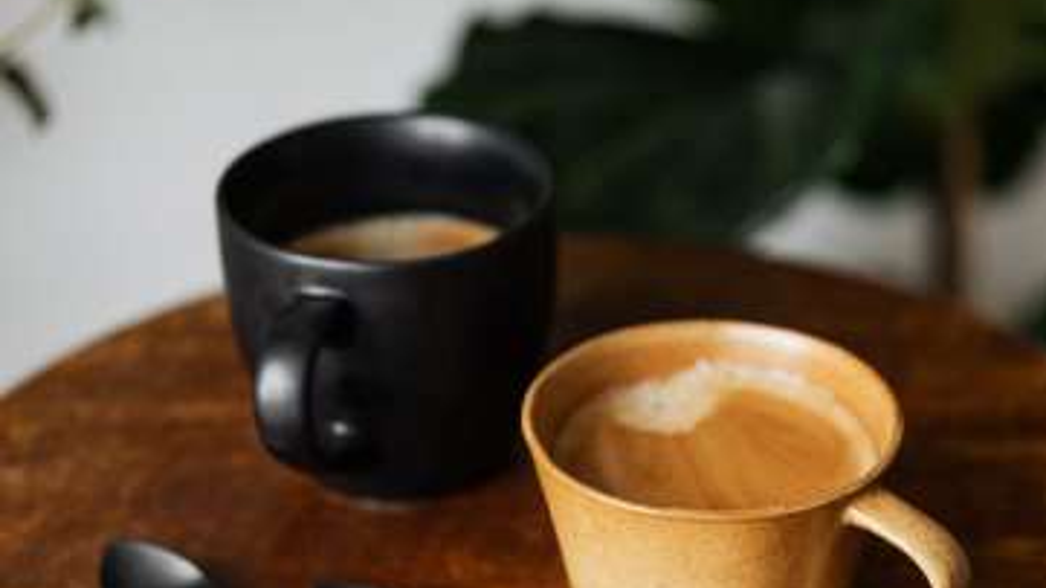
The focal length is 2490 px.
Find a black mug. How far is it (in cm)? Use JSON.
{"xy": [389, 322], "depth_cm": 58.2}
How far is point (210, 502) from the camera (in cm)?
62.9
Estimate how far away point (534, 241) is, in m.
0.603
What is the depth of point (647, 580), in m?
0.542
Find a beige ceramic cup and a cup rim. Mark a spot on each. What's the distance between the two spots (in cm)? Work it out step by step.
Beige ceramic cup: at (731, 554), depth ≈ 53.3 cm
Cup rim: at (711, 514), depth ≈ 52.7 cm
Offset across the image ≈ 1.0 cm
Depth offset = 53.3 - 52.7 = 0.6 cm
Straight-line distance = √(offset across the image² + depth offset²) = √(1.0² + 0.6²) = 1.2 cm
